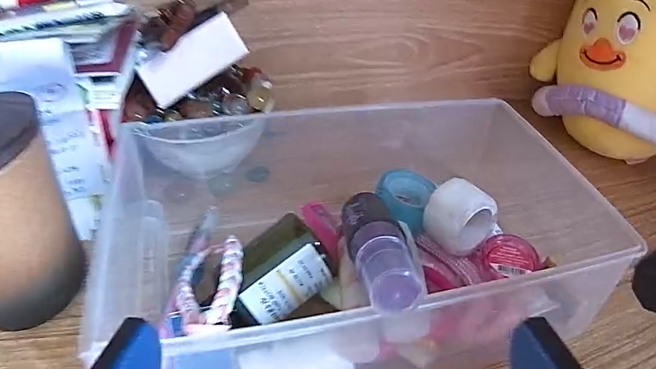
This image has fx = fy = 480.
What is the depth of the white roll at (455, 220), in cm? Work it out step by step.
Actual size ≈ 3.6 cm
Edges: (437, 241), (482, 190)
Size in the image = √((482 - 437)² + (241 - 190)²) = 68 px
Distance = focal length · actual size / size in the image = 480 · 3.6 / 68 = 25.4 cm
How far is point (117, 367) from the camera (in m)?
0.09
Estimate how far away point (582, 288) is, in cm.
20.6
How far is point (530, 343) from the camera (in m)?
0.10
